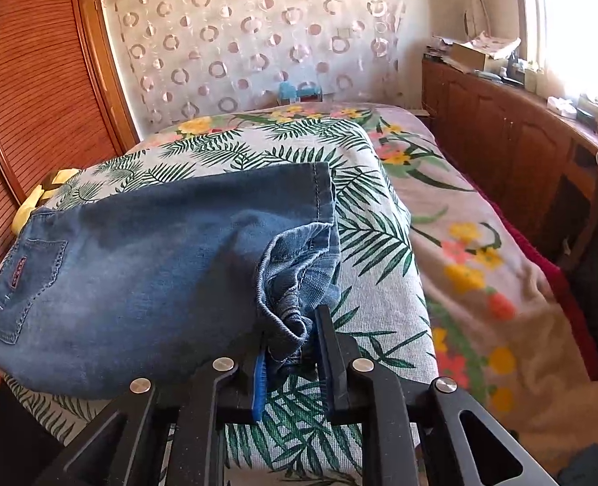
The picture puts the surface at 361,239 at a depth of 25.4 cm.
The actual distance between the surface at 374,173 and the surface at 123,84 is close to 241.7 cm.
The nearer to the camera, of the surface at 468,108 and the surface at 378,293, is the surface at 378,293.
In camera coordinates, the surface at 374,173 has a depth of 33.1 cm.
